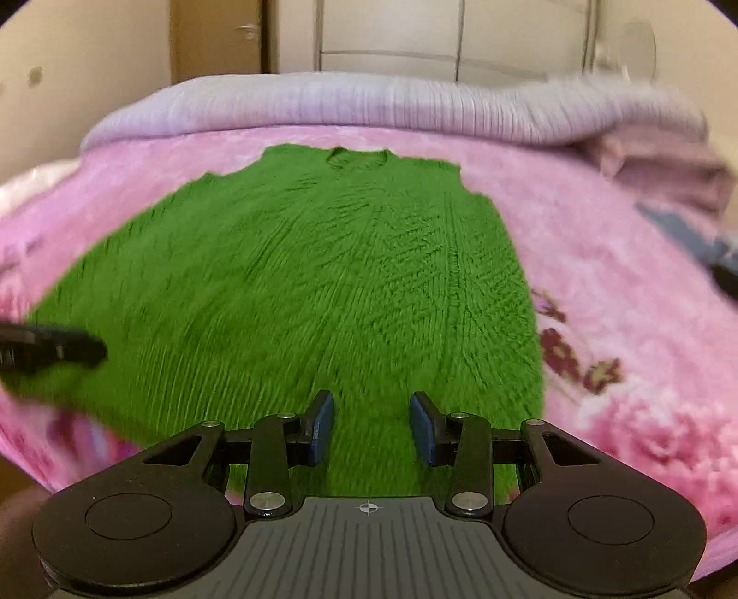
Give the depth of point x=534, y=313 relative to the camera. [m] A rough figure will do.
0.21 m
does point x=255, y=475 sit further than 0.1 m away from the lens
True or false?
False
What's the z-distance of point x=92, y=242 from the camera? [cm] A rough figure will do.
31 cm
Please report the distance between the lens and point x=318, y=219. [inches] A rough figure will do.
12 in
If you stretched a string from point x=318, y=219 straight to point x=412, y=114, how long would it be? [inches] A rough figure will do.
22 in
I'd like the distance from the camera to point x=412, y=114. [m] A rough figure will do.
0.69 m
